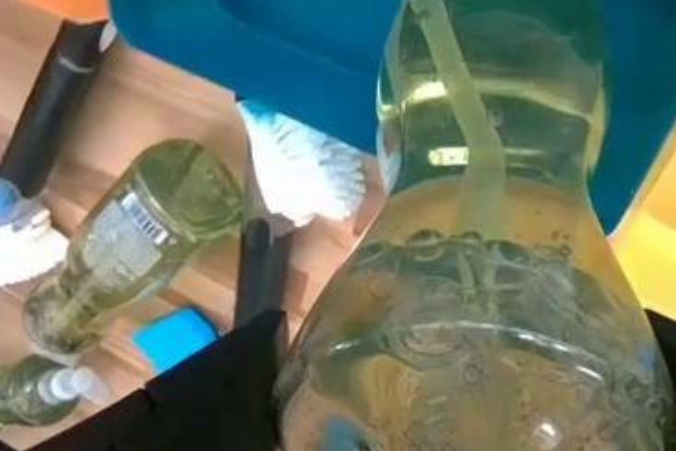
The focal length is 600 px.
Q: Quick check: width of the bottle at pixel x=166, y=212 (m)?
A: around 0.06 m
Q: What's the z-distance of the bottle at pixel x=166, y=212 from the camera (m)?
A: around 0.33 m
